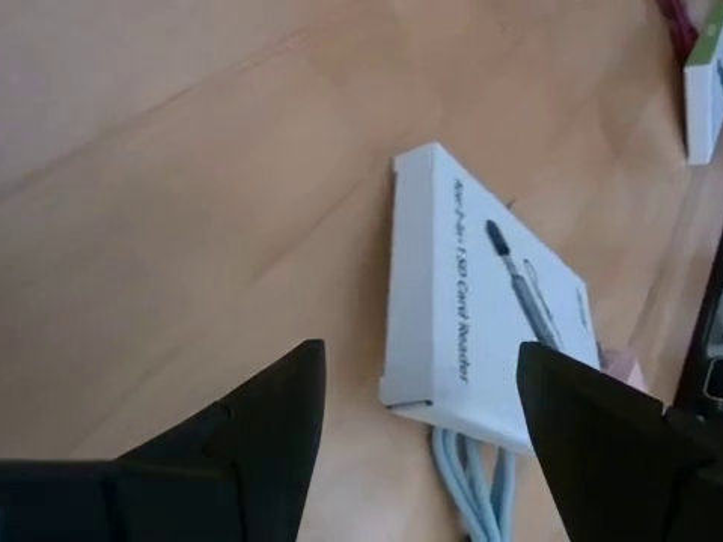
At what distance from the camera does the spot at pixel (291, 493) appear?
approximately 7.9 cm
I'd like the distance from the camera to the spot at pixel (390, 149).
approximately 15.6 cm
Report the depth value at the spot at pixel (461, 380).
approximately 12.1 cm
